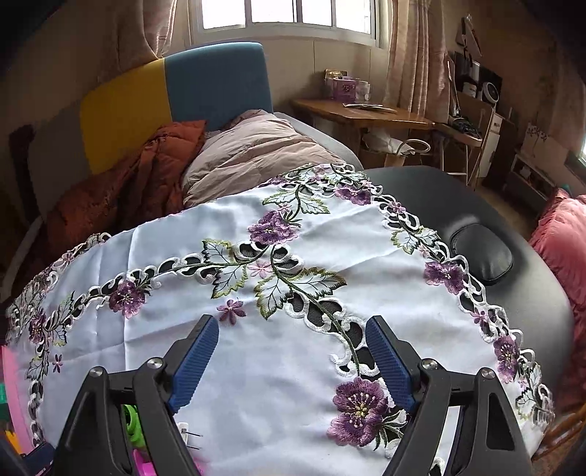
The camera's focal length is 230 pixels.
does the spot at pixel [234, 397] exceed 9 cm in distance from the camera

Yes.

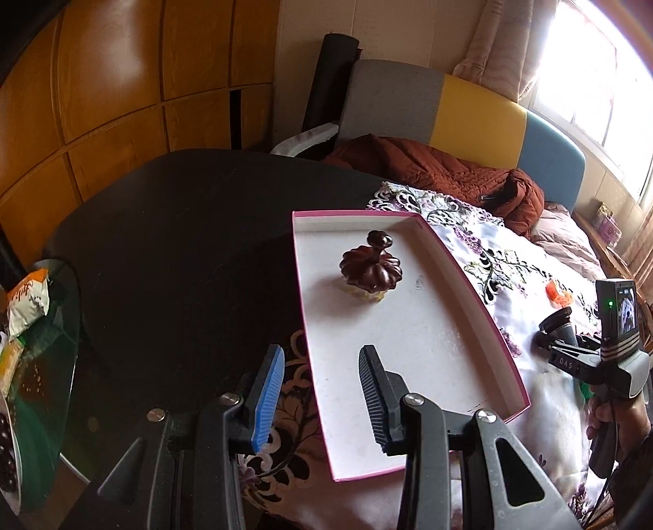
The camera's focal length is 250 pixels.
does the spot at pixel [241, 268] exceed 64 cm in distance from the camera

No.

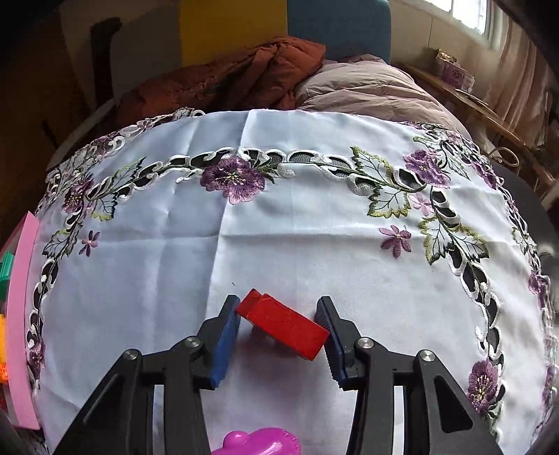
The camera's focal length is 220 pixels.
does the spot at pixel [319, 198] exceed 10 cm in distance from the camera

Yes.

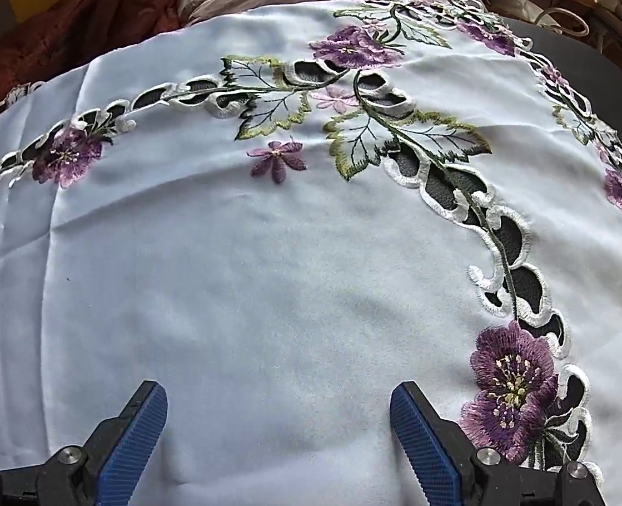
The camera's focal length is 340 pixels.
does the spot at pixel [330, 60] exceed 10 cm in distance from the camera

Yes.

